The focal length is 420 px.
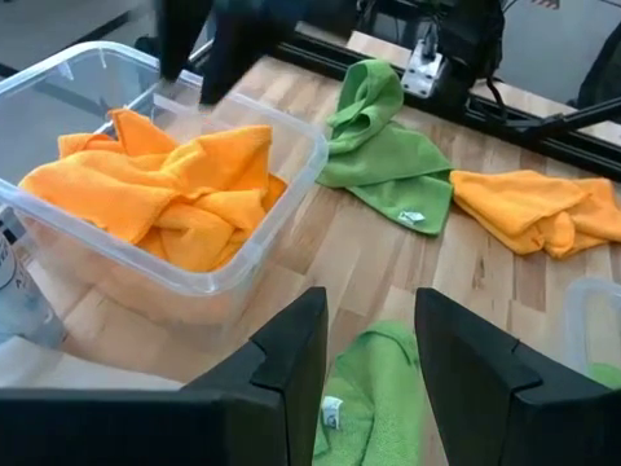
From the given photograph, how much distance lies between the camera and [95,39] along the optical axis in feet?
7.086

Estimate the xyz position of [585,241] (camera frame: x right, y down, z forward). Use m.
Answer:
(0.363, 0.011, 0.527)

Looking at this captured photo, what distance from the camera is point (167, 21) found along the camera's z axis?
284 mm

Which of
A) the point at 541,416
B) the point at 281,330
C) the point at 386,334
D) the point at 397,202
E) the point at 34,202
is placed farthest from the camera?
the point at 397,202

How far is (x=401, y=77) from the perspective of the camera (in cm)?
71.1

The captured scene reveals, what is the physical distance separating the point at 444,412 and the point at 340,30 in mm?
212

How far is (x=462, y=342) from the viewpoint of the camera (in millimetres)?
73

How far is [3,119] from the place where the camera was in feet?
1.150

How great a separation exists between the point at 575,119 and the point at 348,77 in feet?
1.140

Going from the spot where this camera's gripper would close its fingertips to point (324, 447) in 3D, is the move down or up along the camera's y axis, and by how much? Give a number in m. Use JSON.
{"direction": "down", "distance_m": 0.141}

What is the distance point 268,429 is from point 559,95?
9.017 feet

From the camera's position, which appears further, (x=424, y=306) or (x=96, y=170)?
(x=96, y=170)

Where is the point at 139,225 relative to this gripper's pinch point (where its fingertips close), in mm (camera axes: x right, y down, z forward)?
(-136, -25, 191)

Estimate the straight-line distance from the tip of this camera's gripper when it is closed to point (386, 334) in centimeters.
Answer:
27.6

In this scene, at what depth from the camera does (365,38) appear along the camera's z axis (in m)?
0.795

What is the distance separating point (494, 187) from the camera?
0.548 meters

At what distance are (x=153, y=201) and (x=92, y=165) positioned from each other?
0.192 feet

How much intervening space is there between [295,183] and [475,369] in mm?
263

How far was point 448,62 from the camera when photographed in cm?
63.3

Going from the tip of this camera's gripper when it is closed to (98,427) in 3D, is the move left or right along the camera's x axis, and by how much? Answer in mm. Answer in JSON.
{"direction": "left", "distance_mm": 35}

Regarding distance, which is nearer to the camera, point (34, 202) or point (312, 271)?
point (34, 202)

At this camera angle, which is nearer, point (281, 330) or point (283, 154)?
point (281, 330)

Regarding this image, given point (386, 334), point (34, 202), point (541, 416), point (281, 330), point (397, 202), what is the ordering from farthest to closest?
point (397, 202) > point (386, 334) > point (34, 202) > point (281, 330) > point (541, 416)

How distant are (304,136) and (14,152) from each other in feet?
0.814

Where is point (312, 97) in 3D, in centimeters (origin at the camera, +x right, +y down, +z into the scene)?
(0.4, -21.0, 65.5)

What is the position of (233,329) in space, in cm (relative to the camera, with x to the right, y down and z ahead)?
(-7.2, 9.1, 40.2)

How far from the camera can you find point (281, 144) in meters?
0.386
